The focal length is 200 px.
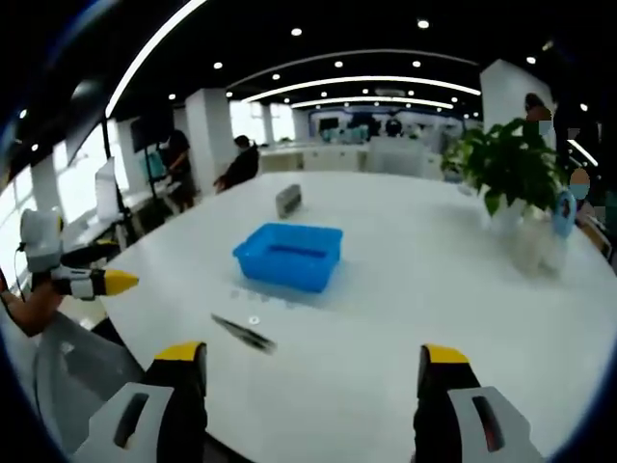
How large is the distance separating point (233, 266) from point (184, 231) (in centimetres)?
33.2

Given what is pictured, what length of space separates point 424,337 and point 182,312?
37.6cm

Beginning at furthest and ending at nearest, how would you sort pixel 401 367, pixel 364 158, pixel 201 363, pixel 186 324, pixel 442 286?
pixel 364 158 → pixel 442 286 → pixel 186 324 → pixel 401 367 → pixel 201 363

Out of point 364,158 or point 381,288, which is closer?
point 381,288

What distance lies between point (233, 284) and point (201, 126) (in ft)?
13.082

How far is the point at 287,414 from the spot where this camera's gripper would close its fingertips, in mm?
121

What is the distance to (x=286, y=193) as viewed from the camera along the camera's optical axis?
0.570m

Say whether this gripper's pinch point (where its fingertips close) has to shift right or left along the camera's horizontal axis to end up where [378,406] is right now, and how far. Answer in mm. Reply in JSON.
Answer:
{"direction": "right", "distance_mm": 66}

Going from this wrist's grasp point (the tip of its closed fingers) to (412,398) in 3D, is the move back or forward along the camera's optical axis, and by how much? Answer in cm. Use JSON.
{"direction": "forward", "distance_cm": 2.8}

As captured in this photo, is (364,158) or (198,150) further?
(198,150)

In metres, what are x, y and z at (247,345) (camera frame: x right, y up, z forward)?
(-0.084, -0.132, 0.236)

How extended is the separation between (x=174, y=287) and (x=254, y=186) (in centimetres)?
73.3

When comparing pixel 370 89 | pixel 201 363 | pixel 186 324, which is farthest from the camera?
pixel 370 89

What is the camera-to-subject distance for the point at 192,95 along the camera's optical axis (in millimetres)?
2630

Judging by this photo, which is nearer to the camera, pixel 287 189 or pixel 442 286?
pixel 442 286

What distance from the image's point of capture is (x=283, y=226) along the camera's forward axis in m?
0.411

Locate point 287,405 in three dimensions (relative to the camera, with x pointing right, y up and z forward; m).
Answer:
(-0.025, -0.169, 0.166)

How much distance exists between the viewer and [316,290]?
1.021ft

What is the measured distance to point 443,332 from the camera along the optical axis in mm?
217

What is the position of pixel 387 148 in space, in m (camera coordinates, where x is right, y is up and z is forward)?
(0.603, 0.775, 1.417)

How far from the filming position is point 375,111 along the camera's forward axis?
4.208m

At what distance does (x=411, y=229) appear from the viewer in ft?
1.535

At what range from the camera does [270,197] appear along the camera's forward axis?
77.9 cm

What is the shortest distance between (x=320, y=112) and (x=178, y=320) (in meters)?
5.825

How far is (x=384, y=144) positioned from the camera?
55.70 inches

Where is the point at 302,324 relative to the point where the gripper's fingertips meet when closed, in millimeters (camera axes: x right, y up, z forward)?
(-17, -46, 139)

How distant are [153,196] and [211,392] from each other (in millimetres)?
1885
